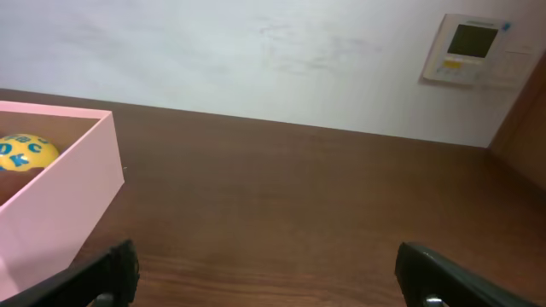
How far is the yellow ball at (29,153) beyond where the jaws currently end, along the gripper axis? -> 18.8 centimetres or so.
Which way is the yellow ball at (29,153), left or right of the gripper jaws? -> Should be left.
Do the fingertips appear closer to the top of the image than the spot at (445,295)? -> Yes.
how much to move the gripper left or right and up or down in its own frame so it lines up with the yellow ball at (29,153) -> The gripper should go 25.5 centimetres to the left and 4.9 centimetres down.
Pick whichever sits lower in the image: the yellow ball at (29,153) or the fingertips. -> The fingertips are lower in the image.
